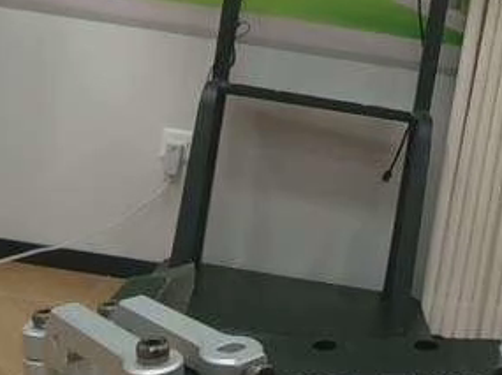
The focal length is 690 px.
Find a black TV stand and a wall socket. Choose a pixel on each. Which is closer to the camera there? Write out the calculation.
Black TV stand: pixel (400, 305), depth ≈ 159.1 cm
Wall socket: pixel (175, 141), depth ≈ 187.1 cm
Comparison: 159.1 < 187.1
Closer to the camera: black TV stand
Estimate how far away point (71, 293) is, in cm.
174.0
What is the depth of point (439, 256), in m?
1.77
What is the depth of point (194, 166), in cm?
162.0
